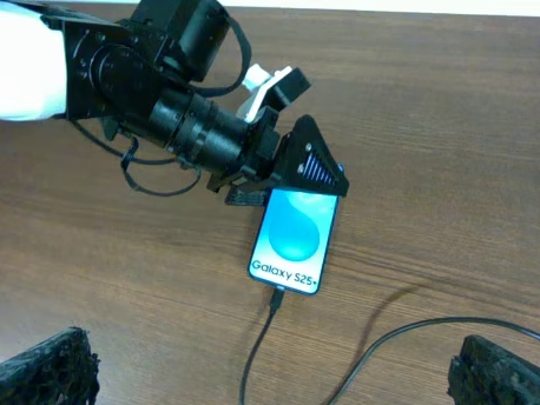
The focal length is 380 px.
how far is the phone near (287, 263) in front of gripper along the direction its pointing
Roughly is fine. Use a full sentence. The forward offset of the phone near (287, 263) from the gripper's fingertips along the gripper's pointing direction is 27 centimeters.
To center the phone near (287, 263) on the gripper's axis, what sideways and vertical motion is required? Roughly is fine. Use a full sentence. Aligning the claw with the phone near (287, 263) in the gripper's own frame takes 1 centimeter to the right and 15 centimeters down.
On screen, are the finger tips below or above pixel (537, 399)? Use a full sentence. The finger tips appear above pixel (537, 399) in the 2D image.
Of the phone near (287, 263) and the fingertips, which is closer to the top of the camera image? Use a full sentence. The phone near (287, 263) is nearer the top of the camera image than the fingertips.
